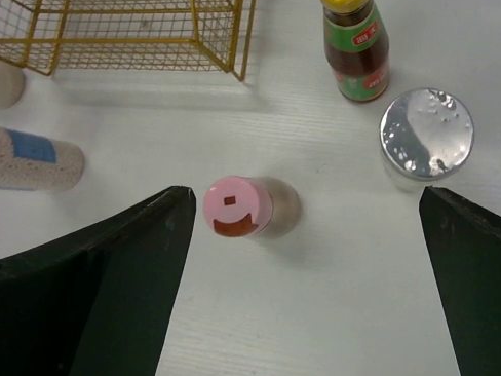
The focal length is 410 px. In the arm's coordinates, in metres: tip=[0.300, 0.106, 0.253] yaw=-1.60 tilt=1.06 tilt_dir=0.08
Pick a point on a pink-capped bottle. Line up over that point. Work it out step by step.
Pink-capped bottle: pixel (260, 207)
Going straight down, the gripper lands at: (359, 211)
Gap right in the image ≈ -0.067 m
Gap up in the image ≈ 0.001 m
Image right, in the arm's axes = (cos(yaw), sin(yaw)) = (cos(-1.60), sin(-1.60)) = (-0.029, -1.000)
Image up, in the arm's axes = (-sin(yaw), cos(yaw)) = (1.000, -0.029)
Move = gap right × image right + gap up × image up = -0.067 × (-0.029, -1.000) + 0.001 × (1.000, -0.029) = (0.003, 0.067) m
Target = tip + move = (0.300, 0.106) + (0.003, 0.067) = (0.303, 0.173) m
Length of the move = √(0.003² + 0.067²) = 0.067 m
Lined up already (within 0.02 m)? 0.067 ≥ 0.02, so no
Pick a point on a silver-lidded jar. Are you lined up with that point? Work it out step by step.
Silver-lidded jar: pixel (426, 125)
Going straight down, the gripper lands at: (359, 211)
Gap right in the image ≈ 0.054 m
Gap up in the image ≈ 0.049 m
Image right, in the arm's axes = (cos(yaw), sin(yaw)) = (cos(-1.60), sin(-1.60)) = (-0.029, -1.000)
Image up, in the arm's axes = (-sin(yaw), cos(yaw)) = (1.000, -0.029)
Move = gap right × image right + gap up × image up = 0.054 × (-0.029, -1.000) + 0.049 × (1.000, -0.029) = (0.047, -0.055) m
Target = tip + move = (0.300, 0.106) + (0.047, -0.055) = (0.347, 0.051) m
Length of the move = √(0.047² + (-0.055)²) = 0.072 m
Lined up (within 0.02 m)? 0.072 ≥ 0.02, so no
